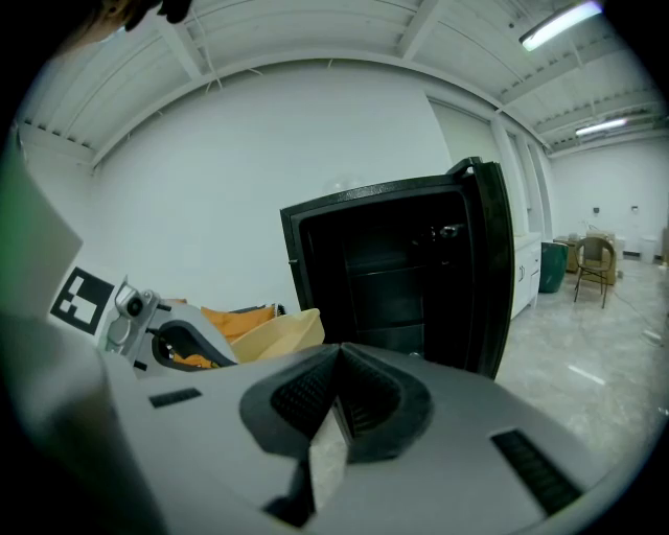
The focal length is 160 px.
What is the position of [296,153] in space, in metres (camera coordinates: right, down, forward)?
(-0.288, -0.732, 0.885)

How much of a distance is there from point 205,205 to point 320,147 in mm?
895

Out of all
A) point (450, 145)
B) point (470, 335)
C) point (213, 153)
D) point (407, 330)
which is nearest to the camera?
point (470, 335)

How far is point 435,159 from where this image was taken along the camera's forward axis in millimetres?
1056

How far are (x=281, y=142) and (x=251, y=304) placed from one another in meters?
1.136

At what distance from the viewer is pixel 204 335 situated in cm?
11.7

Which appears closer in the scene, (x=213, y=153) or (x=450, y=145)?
(x=213, y=153)

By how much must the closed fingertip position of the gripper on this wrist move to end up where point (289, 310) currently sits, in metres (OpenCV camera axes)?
(-0.348, 0.267, 0.931)

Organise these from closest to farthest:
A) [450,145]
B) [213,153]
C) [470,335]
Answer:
[470,335], [213,153], [450,145]

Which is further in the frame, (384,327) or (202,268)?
(202,268)

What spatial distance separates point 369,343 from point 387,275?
0.984ft

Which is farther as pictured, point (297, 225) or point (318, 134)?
point (318, 134)

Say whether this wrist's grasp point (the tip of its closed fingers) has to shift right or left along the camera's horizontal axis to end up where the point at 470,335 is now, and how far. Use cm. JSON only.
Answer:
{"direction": "right", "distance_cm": 26.9}

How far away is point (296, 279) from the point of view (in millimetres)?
307

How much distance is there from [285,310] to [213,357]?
3.250 feet

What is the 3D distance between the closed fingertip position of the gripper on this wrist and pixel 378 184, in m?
0.245

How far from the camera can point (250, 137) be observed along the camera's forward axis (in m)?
0.845

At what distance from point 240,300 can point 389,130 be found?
1.641 meters

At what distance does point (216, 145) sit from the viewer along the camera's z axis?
821mm

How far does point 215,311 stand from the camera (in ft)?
2.789

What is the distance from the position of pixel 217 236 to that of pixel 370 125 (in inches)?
52.45

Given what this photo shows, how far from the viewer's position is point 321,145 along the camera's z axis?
89.2 cm

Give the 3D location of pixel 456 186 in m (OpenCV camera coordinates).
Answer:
(0.200, -0.135, 0.219)

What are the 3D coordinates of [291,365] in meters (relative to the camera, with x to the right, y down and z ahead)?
(-0.024, 0.048, 0.066)

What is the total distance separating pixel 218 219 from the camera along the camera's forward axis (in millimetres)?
902

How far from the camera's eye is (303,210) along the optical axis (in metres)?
0.278

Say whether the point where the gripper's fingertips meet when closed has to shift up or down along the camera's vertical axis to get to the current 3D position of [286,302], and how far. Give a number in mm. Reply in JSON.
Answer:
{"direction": "down", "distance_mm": 205}
